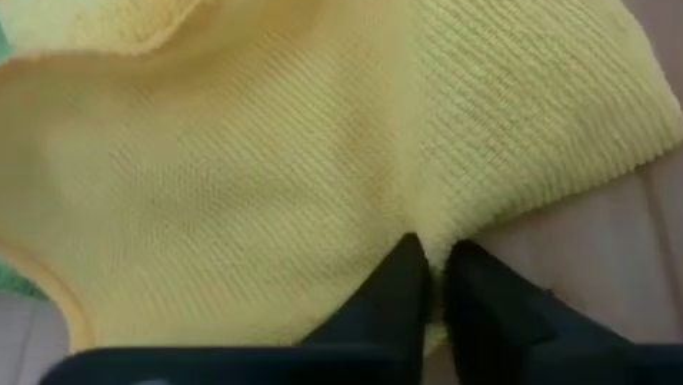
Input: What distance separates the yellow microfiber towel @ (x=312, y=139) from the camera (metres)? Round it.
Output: Roughly 0.11 m
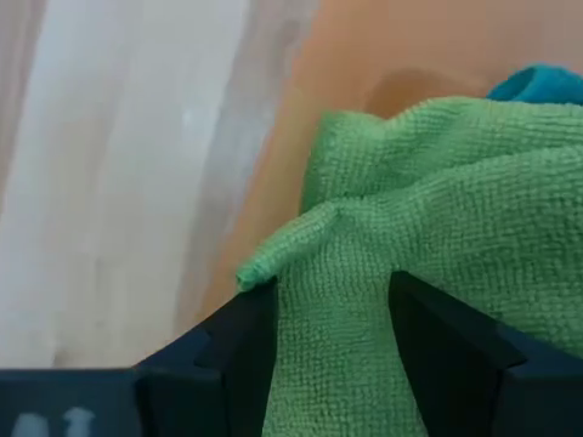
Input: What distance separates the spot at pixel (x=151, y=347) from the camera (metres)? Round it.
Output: Roughly 0.17 m
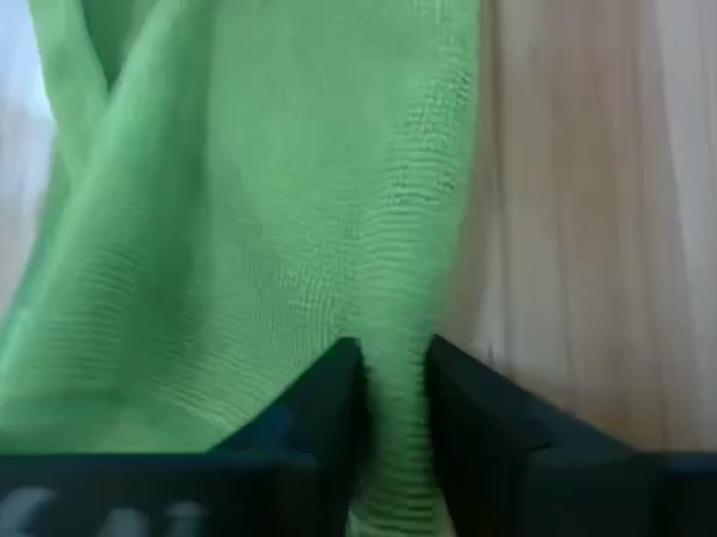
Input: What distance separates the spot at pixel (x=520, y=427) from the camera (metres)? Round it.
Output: Roughly 0.06 m
